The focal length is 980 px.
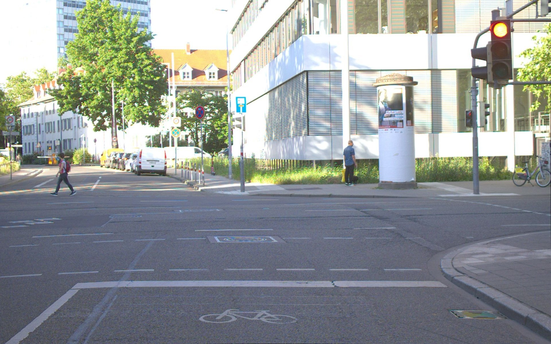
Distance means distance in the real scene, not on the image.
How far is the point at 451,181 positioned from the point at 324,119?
30.1ft

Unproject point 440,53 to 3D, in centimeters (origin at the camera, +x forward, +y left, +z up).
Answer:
(4753, -808, 554)

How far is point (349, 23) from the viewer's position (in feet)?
155

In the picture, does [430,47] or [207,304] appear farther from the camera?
[430,47]

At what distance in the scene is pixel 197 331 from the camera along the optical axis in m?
8.47

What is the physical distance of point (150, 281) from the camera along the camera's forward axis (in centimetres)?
1170

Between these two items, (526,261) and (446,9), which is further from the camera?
(446,9)

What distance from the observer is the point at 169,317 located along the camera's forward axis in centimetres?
917

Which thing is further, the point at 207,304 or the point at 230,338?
the point at 207,304

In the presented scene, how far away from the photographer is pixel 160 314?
9.37 metres

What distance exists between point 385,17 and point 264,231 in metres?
35.4

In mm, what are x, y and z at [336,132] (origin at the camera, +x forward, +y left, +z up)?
(47152, -3031, 1733)

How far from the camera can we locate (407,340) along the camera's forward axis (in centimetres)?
826

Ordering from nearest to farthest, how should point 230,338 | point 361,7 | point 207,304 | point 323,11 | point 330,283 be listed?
point 230,338, point 207,304, point 330,283, point 361,7, point 323,11

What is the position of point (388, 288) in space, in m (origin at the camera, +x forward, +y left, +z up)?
(11.34, -1.32, -1.37)

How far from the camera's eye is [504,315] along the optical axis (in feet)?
31.7

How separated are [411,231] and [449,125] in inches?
1185

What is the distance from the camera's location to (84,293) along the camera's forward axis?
10856 mm

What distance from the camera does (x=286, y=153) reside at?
58.2 meters

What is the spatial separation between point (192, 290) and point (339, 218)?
1111 centimetres

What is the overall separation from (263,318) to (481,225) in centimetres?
1102

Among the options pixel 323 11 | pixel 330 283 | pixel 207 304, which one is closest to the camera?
pixel 207 304

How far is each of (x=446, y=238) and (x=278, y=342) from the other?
31.1 ft
